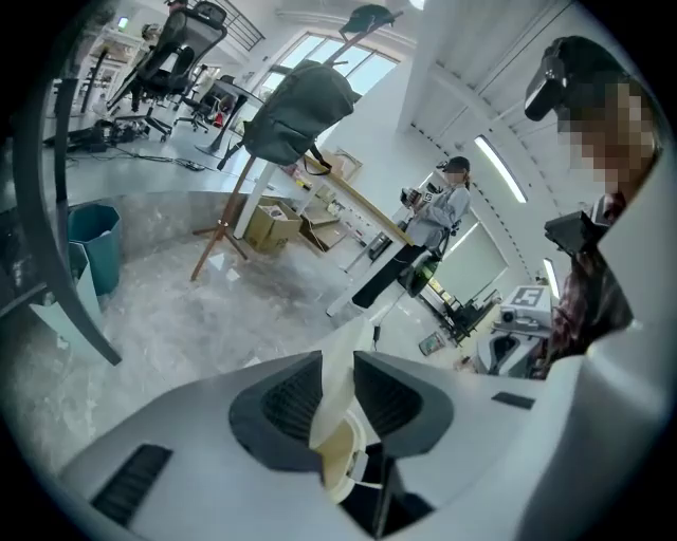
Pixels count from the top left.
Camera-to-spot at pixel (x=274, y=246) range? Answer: 1.33 metres
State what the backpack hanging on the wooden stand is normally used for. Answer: Carrying belongings
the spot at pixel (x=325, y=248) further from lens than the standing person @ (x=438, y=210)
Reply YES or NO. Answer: YES
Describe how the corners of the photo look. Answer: The corners are dark, as the lens gives the photo a rounded black border.
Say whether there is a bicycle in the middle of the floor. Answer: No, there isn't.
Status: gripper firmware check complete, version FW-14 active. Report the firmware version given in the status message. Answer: The active firmware version is FW-14.
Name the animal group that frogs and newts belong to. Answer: Frogs and newts are amphibians.
